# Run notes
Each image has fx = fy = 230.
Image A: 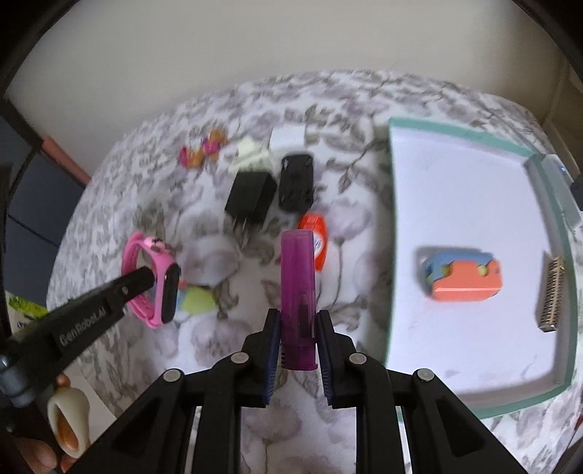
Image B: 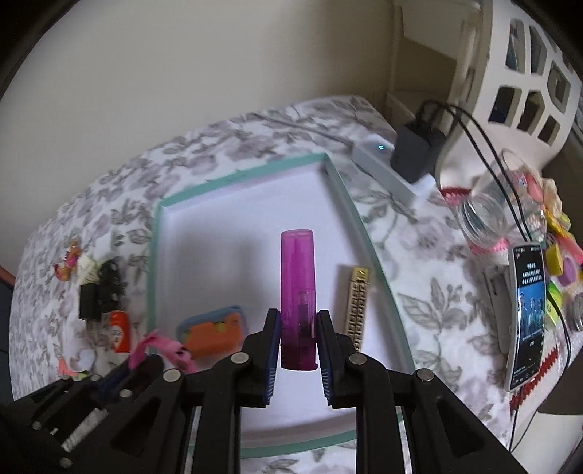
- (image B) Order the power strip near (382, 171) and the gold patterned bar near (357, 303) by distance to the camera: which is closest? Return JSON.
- {"answer": "gold patterned bar"}
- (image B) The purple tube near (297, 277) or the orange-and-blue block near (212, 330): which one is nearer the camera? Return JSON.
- {"answer": "purple tube"}
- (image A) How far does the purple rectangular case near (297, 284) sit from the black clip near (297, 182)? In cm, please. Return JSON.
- {"answer_cm": 12.4}
